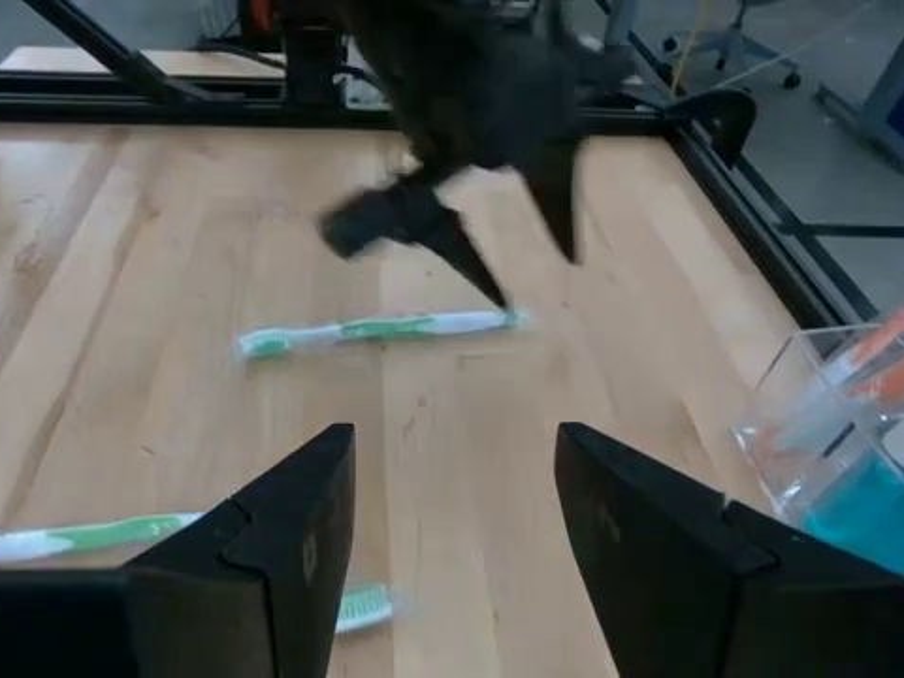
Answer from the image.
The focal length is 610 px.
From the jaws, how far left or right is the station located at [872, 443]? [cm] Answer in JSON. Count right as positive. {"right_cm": 20.1}
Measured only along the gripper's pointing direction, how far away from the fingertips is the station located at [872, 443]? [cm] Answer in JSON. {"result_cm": 13.9}
